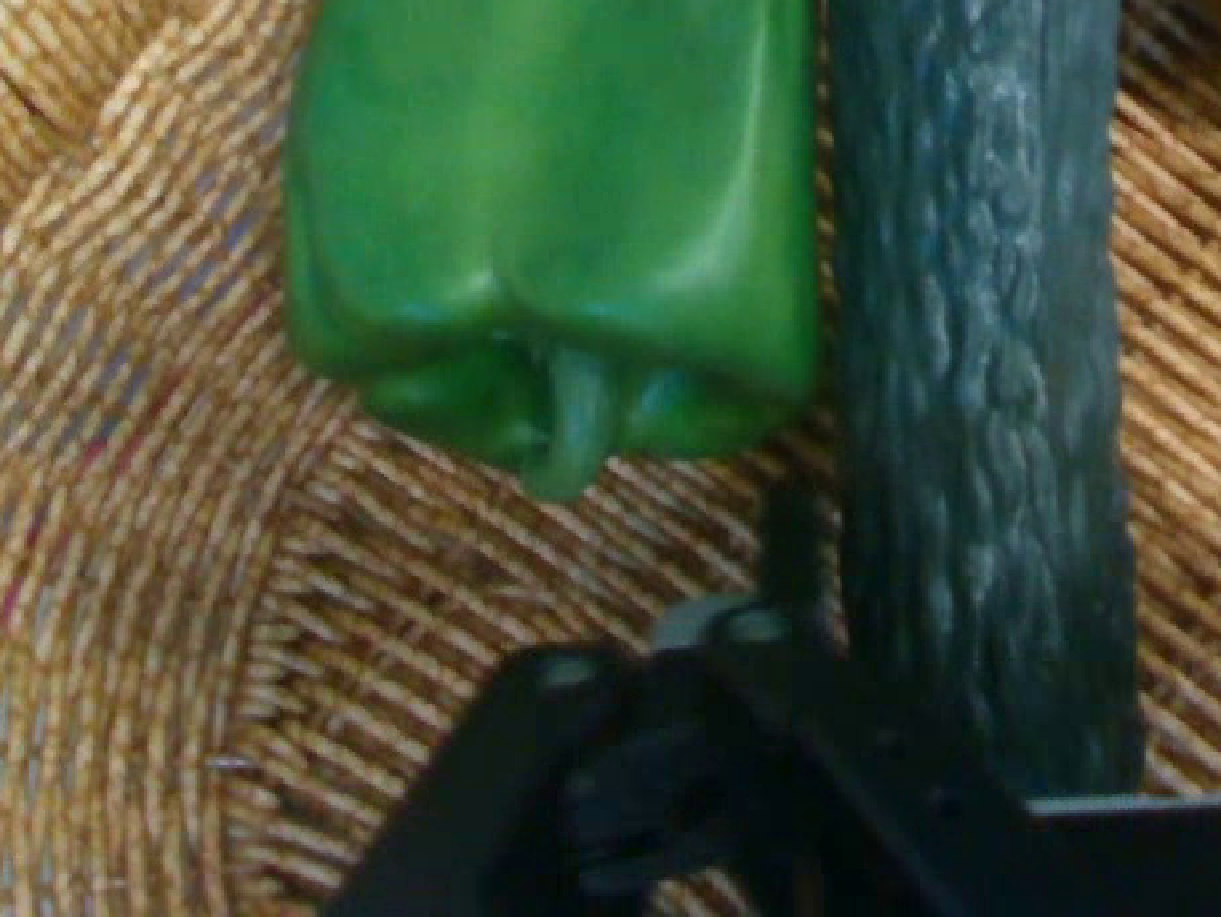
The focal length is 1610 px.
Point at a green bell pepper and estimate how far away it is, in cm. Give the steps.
Position in the image: (566, 145)
Endpoints: (285, 152), (810, 143)
Span in the image = √((810 − 285)² + (152 − 143)²) = 525 px
True span ≈ 6.2 cm
Depth = focal length × true span ÷ span in the image = 1610 × 6.2 ÷ 525 = 19.0 cm
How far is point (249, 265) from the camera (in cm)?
22.8
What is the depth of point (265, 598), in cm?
23.2
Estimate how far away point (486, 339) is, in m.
0.19
